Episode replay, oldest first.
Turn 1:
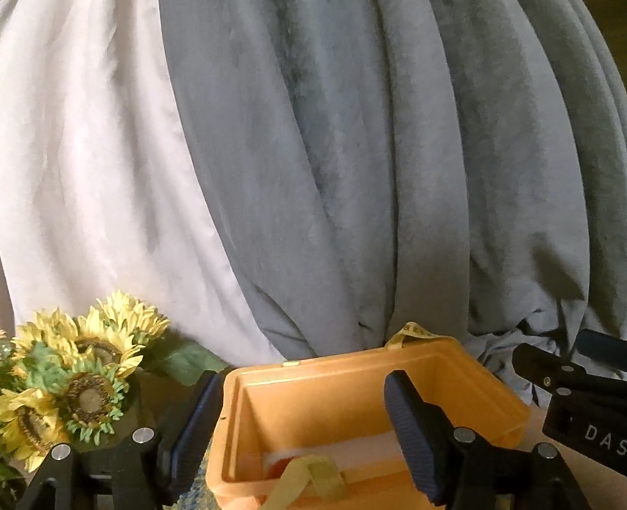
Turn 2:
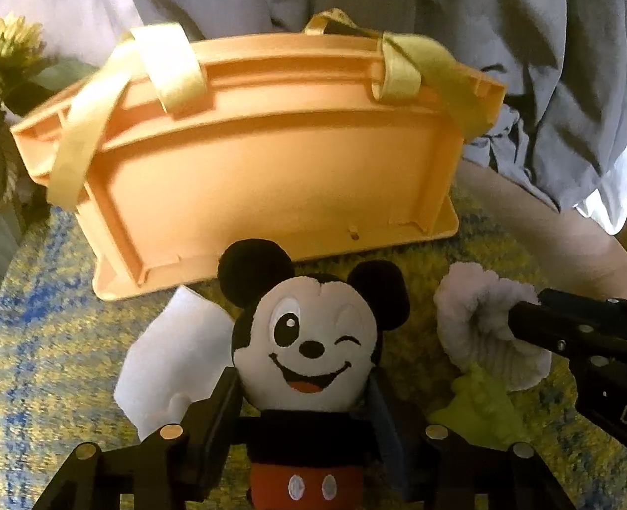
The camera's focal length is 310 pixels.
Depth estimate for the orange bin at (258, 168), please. 0.160 metres
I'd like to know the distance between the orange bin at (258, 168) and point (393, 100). 0.080 metres
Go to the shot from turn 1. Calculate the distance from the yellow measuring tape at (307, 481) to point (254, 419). 0.190 metres
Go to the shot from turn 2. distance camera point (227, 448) 0.080 metres
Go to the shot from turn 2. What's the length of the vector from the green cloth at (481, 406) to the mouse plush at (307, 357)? 0.088 metres
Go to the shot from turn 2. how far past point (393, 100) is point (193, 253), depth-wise 0.054 metres
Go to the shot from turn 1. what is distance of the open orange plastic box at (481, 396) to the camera 0.263 metres
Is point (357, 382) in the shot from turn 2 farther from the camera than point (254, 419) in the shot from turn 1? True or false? false
